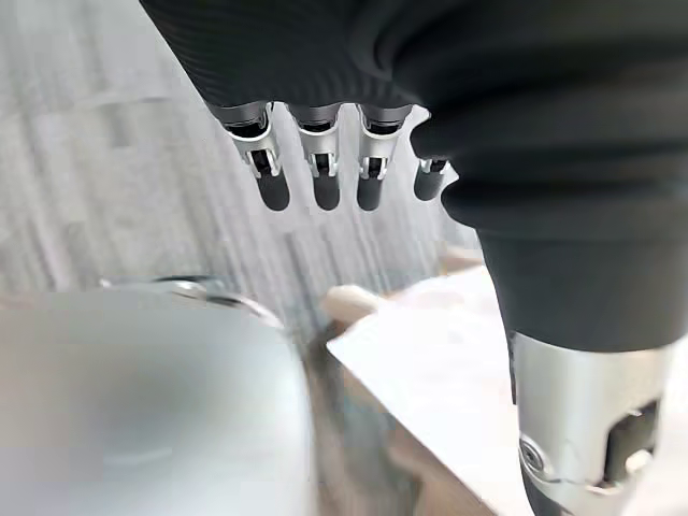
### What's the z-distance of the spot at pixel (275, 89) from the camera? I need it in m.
0.085 m

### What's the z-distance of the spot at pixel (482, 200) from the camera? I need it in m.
0.063 m

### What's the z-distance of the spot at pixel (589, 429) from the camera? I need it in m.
0.068 m

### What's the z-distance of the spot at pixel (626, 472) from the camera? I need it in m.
0.070 m

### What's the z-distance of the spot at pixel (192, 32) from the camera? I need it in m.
0.071 m

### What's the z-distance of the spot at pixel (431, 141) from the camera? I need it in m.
0.067 m

